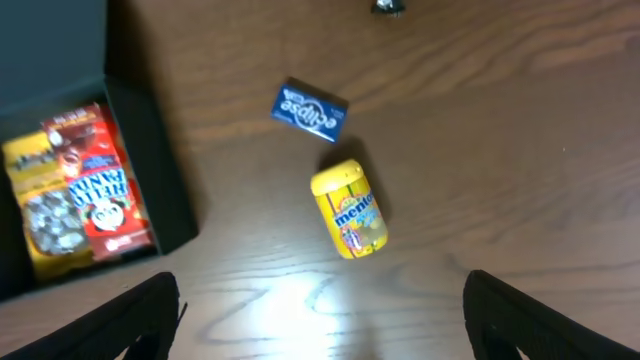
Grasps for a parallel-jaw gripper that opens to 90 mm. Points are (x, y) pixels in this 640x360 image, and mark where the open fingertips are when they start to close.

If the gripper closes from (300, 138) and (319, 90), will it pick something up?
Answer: Yes

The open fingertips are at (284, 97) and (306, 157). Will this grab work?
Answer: No

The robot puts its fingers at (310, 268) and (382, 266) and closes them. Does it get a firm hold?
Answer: No

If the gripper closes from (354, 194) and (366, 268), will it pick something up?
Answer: No

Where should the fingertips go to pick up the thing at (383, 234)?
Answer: [[316, 220], [382, 193]]

